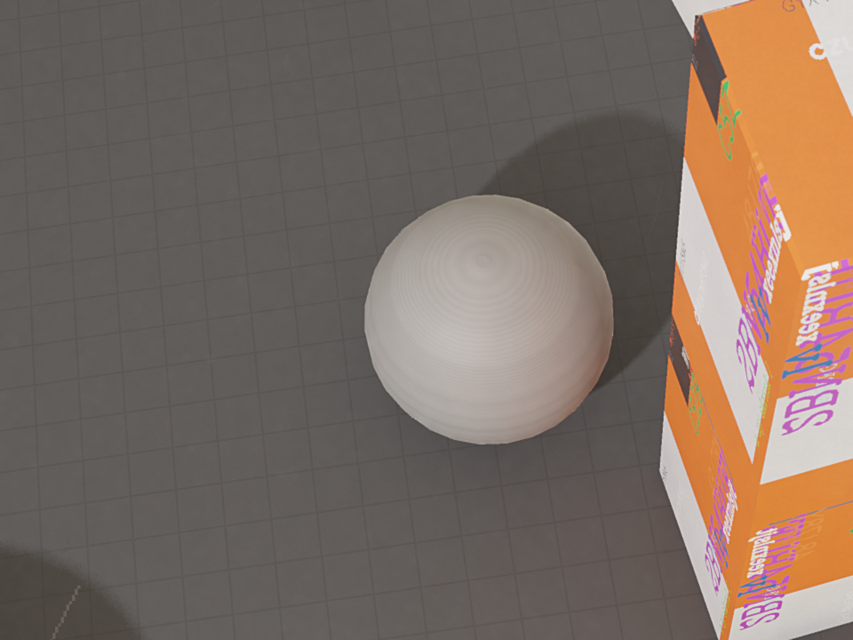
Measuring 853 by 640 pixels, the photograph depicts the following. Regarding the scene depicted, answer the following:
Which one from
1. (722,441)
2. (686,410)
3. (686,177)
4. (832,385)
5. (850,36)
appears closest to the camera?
(850,36)

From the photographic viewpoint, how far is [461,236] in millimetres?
437

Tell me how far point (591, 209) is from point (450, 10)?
0.071m

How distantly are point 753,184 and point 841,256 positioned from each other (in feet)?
0.064

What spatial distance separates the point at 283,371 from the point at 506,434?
6.8 cm

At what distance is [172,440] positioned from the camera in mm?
482

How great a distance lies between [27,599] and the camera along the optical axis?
0.467m

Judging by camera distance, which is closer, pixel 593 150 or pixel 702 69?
pixel 702 69

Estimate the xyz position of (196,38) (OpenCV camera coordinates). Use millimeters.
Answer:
(-61, -75, 533)

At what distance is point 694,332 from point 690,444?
46 millimetres

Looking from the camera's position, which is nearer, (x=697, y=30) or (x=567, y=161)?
(x=697, y=30)

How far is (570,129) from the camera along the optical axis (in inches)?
20.15

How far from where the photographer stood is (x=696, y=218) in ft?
1.128

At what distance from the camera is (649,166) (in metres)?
0.505

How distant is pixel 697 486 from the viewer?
1.378ft

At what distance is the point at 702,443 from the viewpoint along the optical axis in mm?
400

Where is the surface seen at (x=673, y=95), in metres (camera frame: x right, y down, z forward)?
(0.063, -0.057, 0.514)
